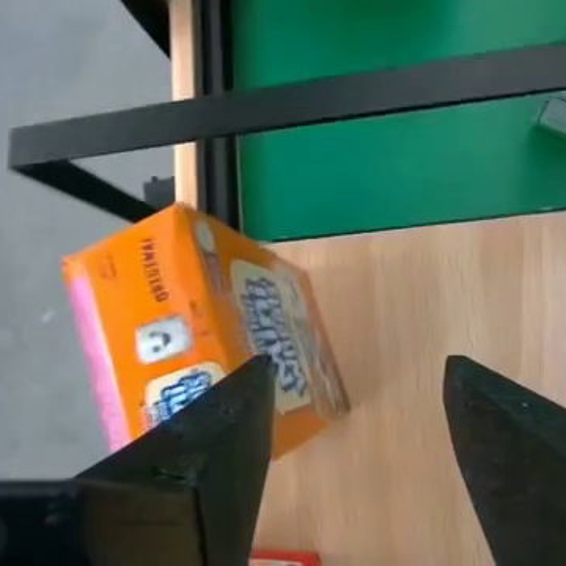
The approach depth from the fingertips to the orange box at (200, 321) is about 2 cm.
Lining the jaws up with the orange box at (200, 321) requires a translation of 4 cm left and 0 cm up.
